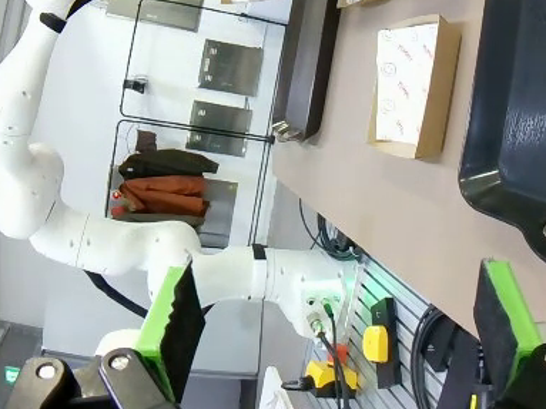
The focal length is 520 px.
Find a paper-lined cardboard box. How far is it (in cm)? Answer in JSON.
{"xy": [424, 138], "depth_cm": 50.4}
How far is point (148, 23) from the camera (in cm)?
392.2
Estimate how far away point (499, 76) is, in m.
0.41
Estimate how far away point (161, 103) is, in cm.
398.5
